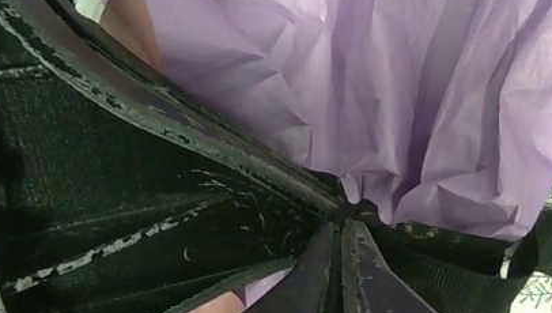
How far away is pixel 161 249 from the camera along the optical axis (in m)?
0.134

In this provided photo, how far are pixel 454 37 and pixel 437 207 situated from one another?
52 mm

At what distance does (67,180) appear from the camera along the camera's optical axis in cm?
11.9

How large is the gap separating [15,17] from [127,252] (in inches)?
2.18

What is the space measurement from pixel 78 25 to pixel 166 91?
0.073 ft

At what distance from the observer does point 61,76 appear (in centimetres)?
10.3

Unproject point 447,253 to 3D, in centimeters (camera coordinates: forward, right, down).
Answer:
(14.8, 4.5, 2.5)

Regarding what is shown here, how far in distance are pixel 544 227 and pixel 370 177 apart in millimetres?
81

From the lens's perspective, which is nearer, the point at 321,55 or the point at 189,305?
the point at 189,305

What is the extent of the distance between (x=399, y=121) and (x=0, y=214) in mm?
105

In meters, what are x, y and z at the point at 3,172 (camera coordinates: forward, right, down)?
(0.112, -0.048, 0.003)

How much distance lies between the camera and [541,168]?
154 mm

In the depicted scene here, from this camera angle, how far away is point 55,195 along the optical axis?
0.119 meters

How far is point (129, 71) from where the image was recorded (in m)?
0.129

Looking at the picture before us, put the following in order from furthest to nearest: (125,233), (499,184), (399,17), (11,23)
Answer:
(399,17), (499,184), (125,233), (11,23)

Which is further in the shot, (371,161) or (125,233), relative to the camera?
(371,161)

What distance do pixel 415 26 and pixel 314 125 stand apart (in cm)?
4.3

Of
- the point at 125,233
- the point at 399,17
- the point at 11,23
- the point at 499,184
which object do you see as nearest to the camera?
the point at 11,23

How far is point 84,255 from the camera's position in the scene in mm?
125

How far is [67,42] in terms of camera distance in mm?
107

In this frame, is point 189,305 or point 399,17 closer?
point 189,305

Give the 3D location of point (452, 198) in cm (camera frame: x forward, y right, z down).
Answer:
(15.4, 4.8, 1.1)

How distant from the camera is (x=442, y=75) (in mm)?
171
